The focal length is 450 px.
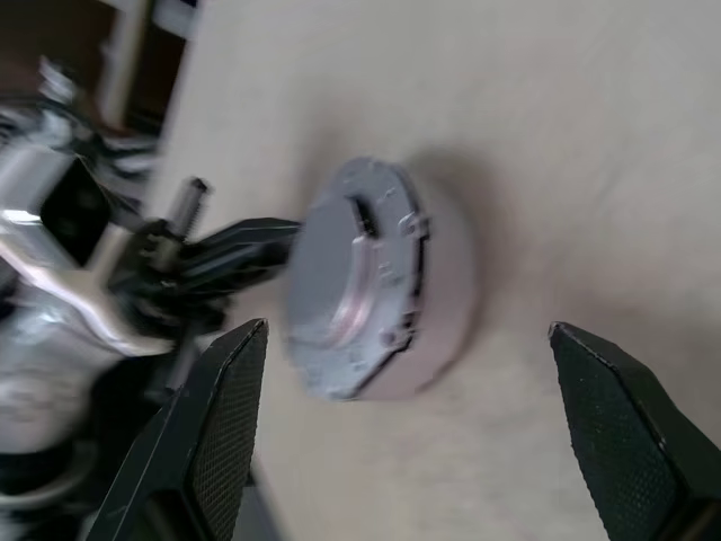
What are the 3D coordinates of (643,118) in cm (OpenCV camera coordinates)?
(7.6, -4.0, 11.4)

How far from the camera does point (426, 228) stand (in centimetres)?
12.7

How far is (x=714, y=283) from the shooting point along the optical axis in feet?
0.325

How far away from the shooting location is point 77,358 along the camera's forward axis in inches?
10.17

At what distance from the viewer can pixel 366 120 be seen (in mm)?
222

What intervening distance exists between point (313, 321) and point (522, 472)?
0.079m

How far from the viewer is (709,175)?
102 mm

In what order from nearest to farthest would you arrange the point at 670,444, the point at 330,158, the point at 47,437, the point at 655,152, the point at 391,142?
the point at 670,444 → the point at 655,152 → the point at 391,142 → the point at 330,158 → the point at 47,437

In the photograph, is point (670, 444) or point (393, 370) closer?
point (670, 444)

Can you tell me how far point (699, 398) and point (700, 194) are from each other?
0.154 ft

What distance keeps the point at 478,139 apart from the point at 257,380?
118 millimetres

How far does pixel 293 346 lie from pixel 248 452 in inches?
3.33

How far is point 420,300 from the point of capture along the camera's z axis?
124mm

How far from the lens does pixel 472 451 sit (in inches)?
5.61

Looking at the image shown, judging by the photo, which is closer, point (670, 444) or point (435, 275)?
point (670, 444)

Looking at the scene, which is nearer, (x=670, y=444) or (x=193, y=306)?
(x=670, y=444)

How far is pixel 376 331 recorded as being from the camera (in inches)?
5.12

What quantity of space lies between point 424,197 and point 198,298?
4.74 inches

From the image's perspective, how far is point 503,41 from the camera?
0.157 meters

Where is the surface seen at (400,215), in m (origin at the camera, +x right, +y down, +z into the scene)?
(0.013, -0.016, 0.129)

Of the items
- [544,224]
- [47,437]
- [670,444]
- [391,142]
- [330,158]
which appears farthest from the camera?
[47,437]

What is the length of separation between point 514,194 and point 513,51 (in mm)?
52

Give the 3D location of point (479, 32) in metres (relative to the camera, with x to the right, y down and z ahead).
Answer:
(0.047, -0.091, 0.167)
